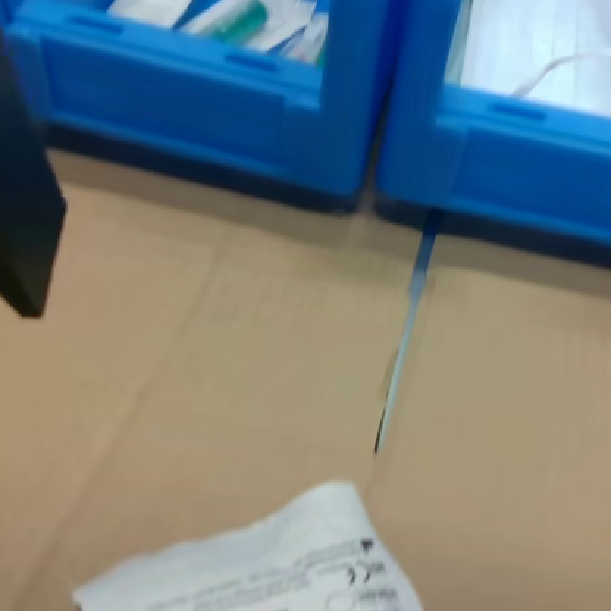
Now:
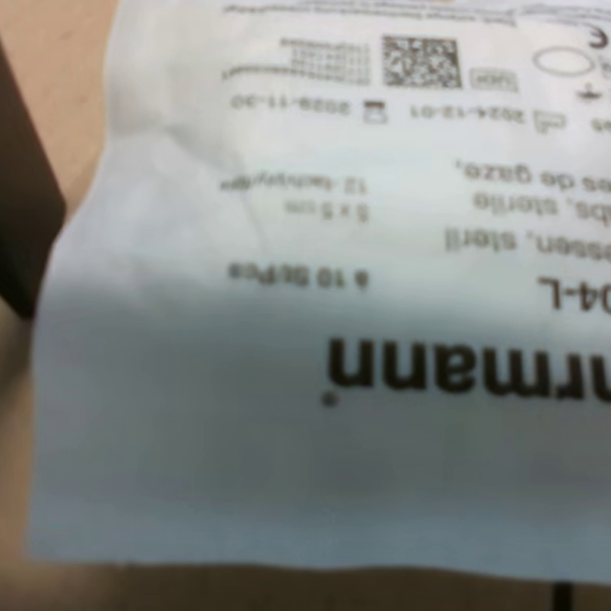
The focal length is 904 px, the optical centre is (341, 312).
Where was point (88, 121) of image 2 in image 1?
[45, 502]
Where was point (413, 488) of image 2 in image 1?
out of view
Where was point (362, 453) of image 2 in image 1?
out of view
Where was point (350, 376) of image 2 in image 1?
out of view
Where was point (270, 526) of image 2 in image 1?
out of view
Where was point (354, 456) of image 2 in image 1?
out of view
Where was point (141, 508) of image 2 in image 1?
out of view
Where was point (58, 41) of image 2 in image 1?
[28, 420]
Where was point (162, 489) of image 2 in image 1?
out of view
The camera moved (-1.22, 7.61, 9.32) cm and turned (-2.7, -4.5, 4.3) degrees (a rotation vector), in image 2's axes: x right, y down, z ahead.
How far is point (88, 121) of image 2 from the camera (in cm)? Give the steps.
Same point in image 1: (45, 502)
Lens distortion: small
Without the rotation = (45, 502) rotated by (2.7, 4.5, -4.3) degrees = (137, 473)
Shift in y = 473 - 121 = 352 px
Pixels from centre = 473 - 312 = 161 px
Depth = (focal length · move down - pixels from centre · move ahead) / shift = (904 · 7.61 - 161 · 9.32) / 352 = (6879.44 - 1500.52) / 352 = 5378.92 / 352 = 15.3 cm
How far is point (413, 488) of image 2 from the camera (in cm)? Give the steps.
Same point in image 1: out of view, so can't triangulate
Estimated depth ≈ 7.4 cm
